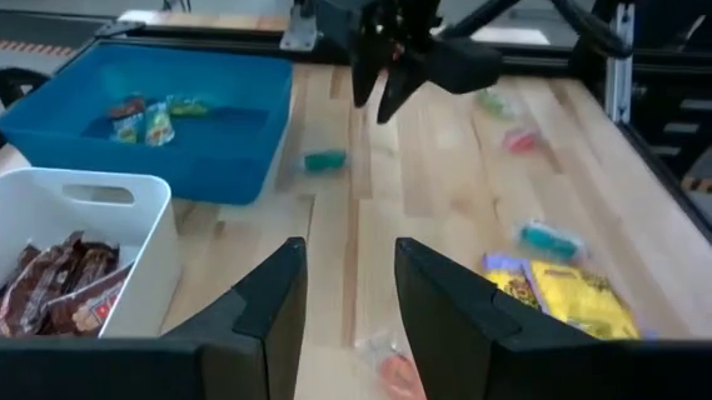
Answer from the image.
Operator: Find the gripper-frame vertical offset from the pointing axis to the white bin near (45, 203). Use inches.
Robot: down 2.7
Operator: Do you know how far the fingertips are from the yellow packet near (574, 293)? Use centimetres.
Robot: 27.7
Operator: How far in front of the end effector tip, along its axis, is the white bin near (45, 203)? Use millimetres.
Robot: 199
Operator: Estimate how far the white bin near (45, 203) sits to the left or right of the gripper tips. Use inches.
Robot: left 8.9
